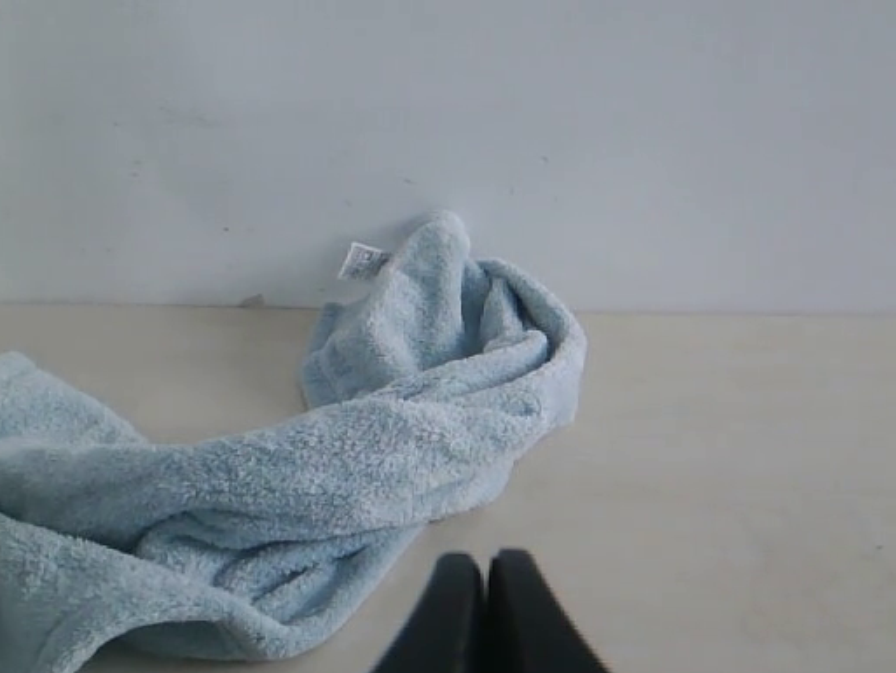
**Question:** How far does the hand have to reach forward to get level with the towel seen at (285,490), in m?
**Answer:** 0.229 meters

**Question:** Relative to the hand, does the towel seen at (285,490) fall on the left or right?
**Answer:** left

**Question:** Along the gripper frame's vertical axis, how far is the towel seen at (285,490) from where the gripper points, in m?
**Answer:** down 0.099 meters

